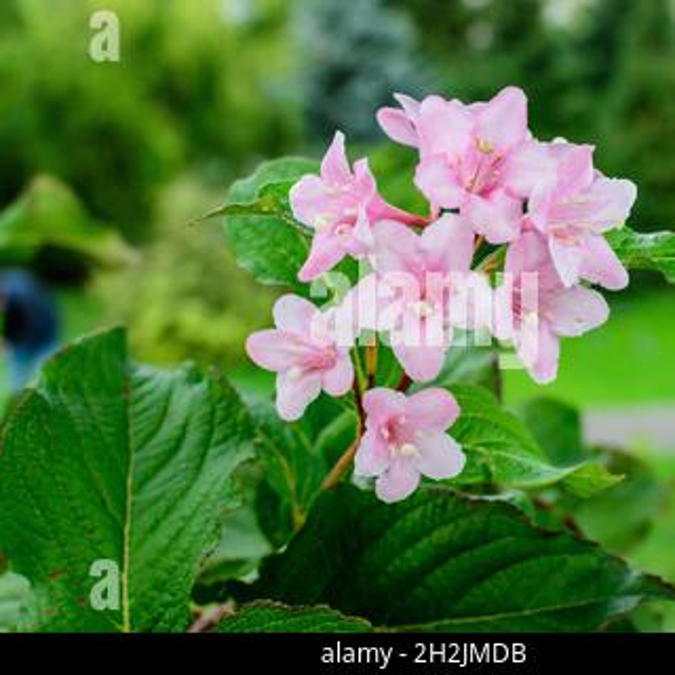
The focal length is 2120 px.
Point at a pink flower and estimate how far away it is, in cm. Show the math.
Pixel: (420, 292)
Edge pixels: (403, 368), (439, 218)
Apparent size = sqrt((439 - 403)^2 + (368 - 218)^2) = 154 px
Real size: about 3.0 cm
Depth = focal length * real size / apparent size = 2120 * 3.0 / 154 = 41.3 cm
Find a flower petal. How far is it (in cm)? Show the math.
Pixel: (505, 119)
Edge pixels: (494, 146), (517, 87)
Apparent size = sqrt((517 - 494)^2 + (146 - 87)^2) = 63 px
Real size: about 1.3 cm
Depth = focal length * real size / apparent size = 2120 * 1.3 / 63 = 43.7 cm
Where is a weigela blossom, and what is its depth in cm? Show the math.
Pixel: (441, 273)
Edge pixels: (298, 416), (555, 142)
Apparent size = sqrt((555 - 298)^2 + (416 - 142)^2) = 376 px
Real size: about 7.6 cm
Depth = focal length * real size / apparent size = 2120 * 7.6 / 376 = 42.9 cm
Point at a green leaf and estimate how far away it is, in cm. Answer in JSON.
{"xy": [452, 566], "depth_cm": 49.3}
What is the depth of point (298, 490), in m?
0.522
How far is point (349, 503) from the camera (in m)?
0.486
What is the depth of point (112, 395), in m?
0.512
